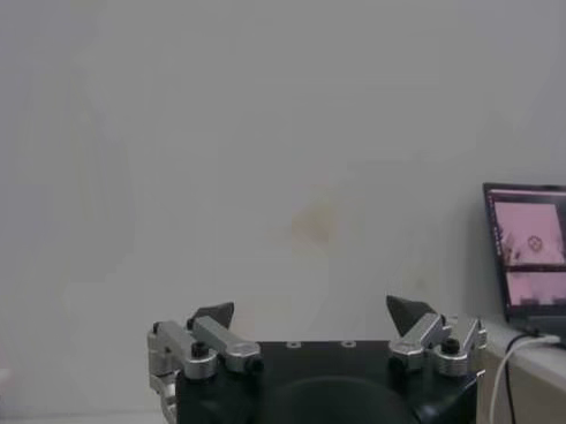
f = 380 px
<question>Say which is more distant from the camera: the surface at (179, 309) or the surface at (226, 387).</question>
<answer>surface at (179, 309)</answer>
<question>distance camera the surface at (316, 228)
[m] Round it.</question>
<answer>0.68</answer>
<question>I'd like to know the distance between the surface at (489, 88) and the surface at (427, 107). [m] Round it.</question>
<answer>0.15</answer>
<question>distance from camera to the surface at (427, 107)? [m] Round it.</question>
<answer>0.72</answer>
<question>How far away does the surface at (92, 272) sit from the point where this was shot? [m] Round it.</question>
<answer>0.63</answer>
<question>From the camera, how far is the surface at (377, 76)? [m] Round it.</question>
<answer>0.71</answer>
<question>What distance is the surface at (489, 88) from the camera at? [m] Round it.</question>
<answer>0.75</answer>
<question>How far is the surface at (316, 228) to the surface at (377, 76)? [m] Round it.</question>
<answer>0.31</answer>
